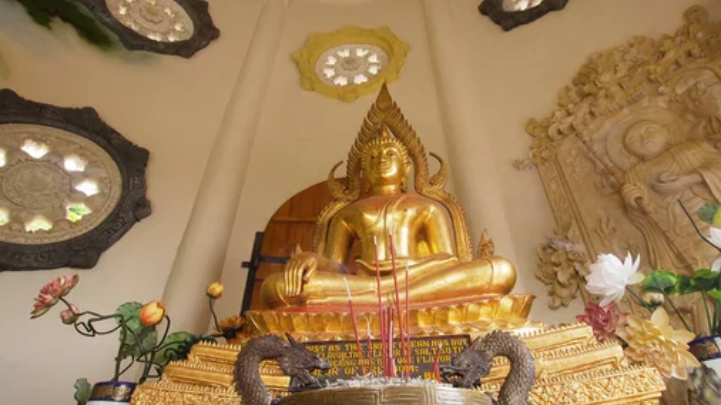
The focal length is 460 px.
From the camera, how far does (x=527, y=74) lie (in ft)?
13.3

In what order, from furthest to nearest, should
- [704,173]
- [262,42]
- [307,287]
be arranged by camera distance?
[262,42]
[704,173]
[307,287]

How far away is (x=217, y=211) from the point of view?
361cm

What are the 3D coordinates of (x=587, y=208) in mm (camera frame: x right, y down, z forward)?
(1526, 43, 3017)

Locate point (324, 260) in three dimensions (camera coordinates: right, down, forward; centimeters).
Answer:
(-18, 29, 234)

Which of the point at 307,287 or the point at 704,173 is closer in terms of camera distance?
the point at 307,287

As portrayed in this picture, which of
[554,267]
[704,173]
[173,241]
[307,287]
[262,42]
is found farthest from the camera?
[262,42]

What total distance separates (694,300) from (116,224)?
11.9 feet

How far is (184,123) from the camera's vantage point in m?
4.25

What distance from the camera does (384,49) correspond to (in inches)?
208

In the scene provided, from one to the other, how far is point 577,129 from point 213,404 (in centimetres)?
301

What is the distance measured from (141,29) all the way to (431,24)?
3.05m

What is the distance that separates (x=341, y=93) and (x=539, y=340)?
3.78 meters

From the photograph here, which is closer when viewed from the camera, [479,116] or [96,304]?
[96,304]

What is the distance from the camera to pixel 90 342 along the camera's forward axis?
2.95 m

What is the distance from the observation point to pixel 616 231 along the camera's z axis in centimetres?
282

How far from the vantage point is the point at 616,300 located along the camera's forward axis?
1.45 metres

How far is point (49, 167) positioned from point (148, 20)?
87.2 inches

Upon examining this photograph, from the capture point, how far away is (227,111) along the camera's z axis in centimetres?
444

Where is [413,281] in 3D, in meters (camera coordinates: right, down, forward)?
(0.24, 0.35, 2.01)

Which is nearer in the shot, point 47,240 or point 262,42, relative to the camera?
point 47,240

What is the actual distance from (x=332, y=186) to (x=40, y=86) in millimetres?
2608

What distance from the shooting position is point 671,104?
2.88m
